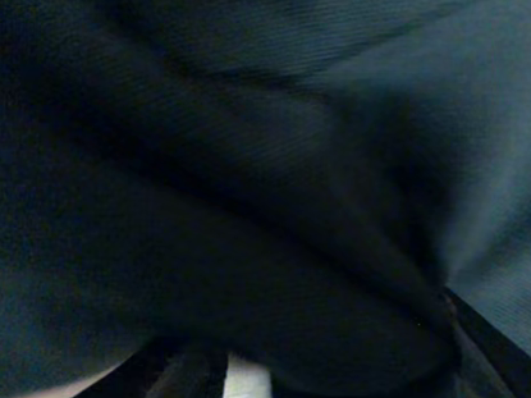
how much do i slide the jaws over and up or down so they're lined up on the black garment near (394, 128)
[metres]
0.018 metres right, 0.037 metres up
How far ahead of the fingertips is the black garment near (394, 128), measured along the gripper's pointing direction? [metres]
approx. 0.029 metres
